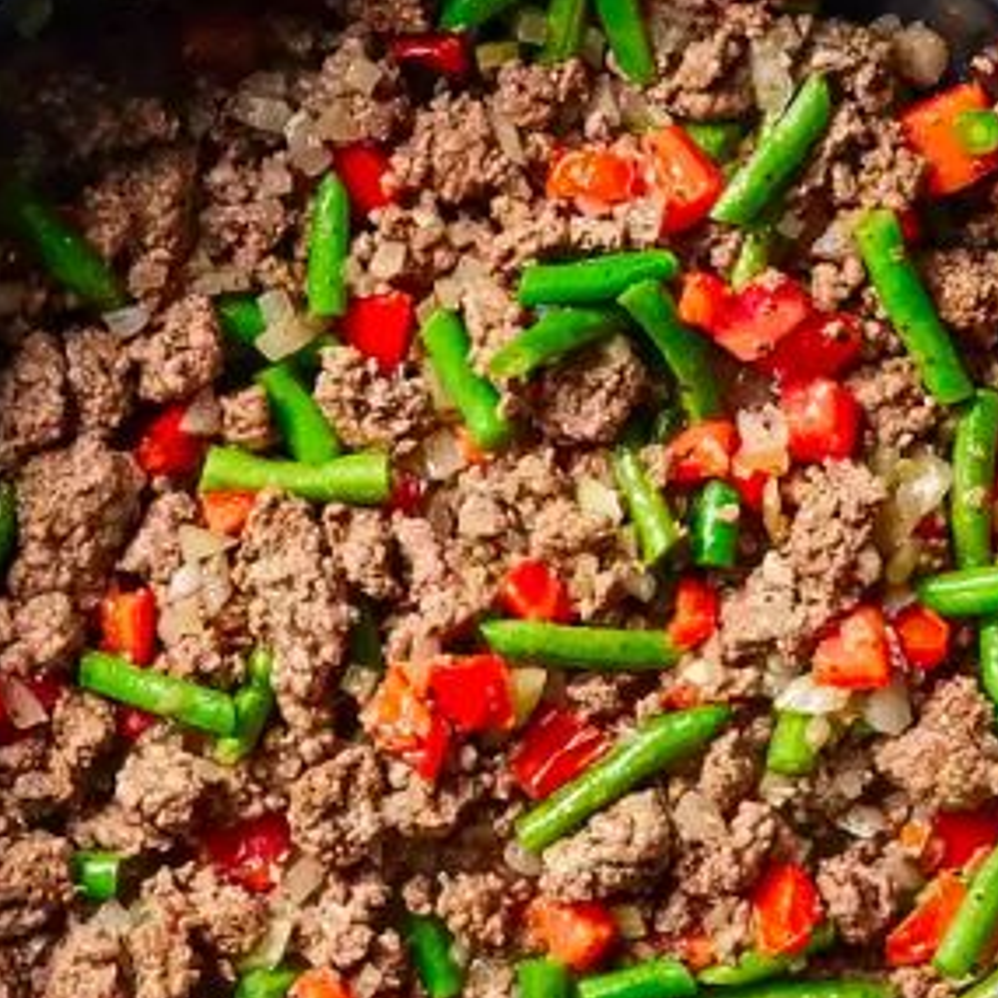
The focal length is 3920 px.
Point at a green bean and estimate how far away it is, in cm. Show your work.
Location: (621, 772)
Endpoints: (516, 838), (726, 705)
Apparent span = sqrt((726 - 516)^2 + (838 - 705)^2) = 249 px
True span ≈ 5.3 cm
Distance = focal length * true span / apparent span = 3920 * 5.3 / 249 = 83.4 cm
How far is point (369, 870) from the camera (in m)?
0.845
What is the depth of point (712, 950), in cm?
84.4
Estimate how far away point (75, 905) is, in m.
0.841
